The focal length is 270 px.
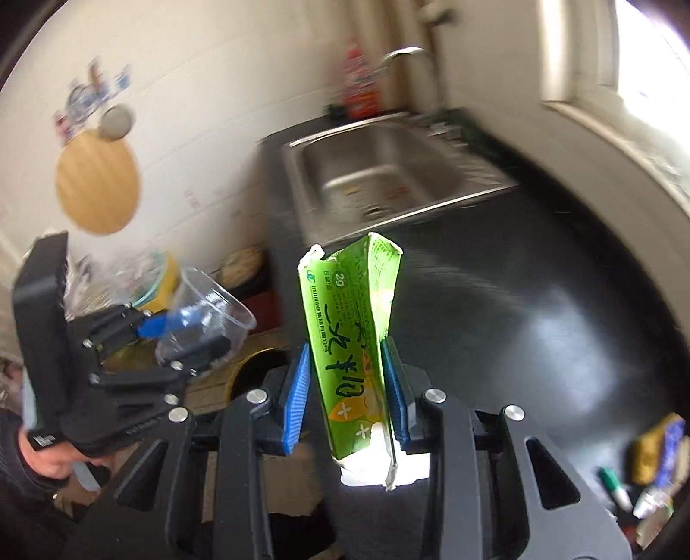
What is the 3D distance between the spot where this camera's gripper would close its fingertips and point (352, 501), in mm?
187

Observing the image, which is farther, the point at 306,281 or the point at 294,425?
the point at 306,281

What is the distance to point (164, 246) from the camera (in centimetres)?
102.8

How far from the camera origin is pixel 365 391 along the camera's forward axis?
0.356ft

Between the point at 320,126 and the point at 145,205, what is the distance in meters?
0.800

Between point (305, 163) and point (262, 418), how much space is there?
69.9 cm

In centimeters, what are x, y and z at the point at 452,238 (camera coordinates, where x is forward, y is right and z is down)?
(38.1, 16.1, -6.8)

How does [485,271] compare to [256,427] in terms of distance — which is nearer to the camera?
[256,427]

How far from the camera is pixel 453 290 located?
0.325m

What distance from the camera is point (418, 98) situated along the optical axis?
2.177 feet

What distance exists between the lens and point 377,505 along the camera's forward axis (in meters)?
0.186

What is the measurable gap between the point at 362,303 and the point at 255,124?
95.9 centimetres

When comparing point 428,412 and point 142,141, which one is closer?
point 428,412

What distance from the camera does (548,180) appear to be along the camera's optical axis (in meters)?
0.376

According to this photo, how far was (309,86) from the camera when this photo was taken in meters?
0.747

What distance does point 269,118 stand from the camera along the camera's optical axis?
2.620ft

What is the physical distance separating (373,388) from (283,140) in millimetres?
811

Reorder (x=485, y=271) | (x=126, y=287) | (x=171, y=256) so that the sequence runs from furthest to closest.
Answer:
(x=171, y=256) → (x=126, y=287) → (x=485, y=271)

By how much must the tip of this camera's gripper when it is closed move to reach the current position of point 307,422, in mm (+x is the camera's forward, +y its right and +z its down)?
(120, -43, 111)

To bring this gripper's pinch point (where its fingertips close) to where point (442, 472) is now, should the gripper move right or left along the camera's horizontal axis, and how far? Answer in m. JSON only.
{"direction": "right", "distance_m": 0.021}

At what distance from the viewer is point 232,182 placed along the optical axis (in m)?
0.942

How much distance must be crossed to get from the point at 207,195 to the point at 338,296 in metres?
1.065

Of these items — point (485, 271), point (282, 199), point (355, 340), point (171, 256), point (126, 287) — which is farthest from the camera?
point (171, 256)

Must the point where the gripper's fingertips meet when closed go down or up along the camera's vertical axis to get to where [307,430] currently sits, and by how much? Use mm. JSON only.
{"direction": "down", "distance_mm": 118}

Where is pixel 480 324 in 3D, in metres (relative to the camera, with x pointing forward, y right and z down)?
(0.290, 0.162, 0.050)

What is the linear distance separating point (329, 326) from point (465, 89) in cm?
69.4

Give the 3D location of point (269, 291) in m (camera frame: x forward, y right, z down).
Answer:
(1.141, -0.344, 0.041)
